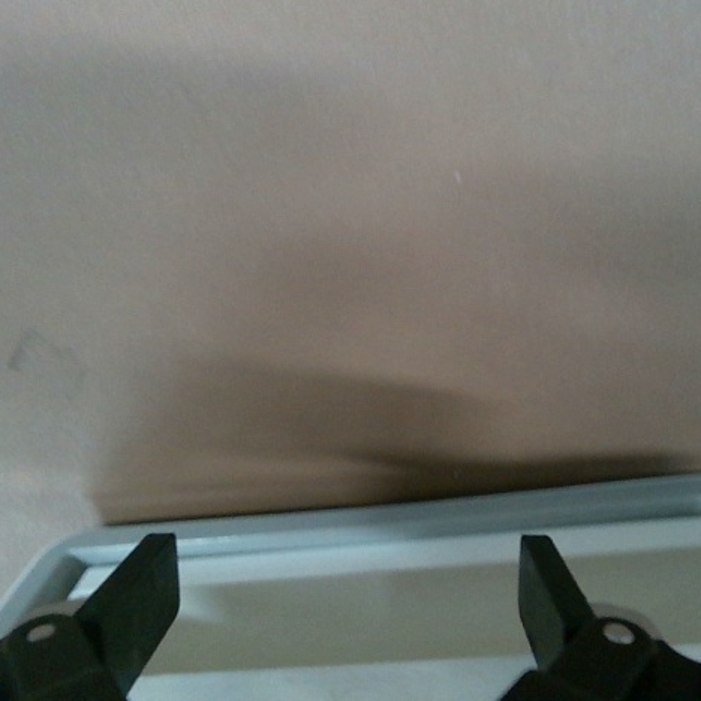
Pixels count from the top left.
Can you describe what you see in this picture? Two black gripper fingers are spread apart over a pale, grey-rimmed tray-like object, with a plain brownish surface beyond it.
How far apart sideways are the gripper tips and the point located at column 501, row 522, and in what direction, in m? Right: 0.050 m.
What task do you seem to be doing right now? Unclear; possibly reaching toward the grey-rimmed object
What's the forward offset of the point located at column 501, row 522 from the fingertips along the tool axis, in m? Roughly 0.035 m.
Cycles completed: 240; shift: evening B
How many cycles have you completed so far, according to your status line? 240 cycles
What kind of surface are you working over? It is a plain, brownish-beige surface with a few faint marks and shadows on it.
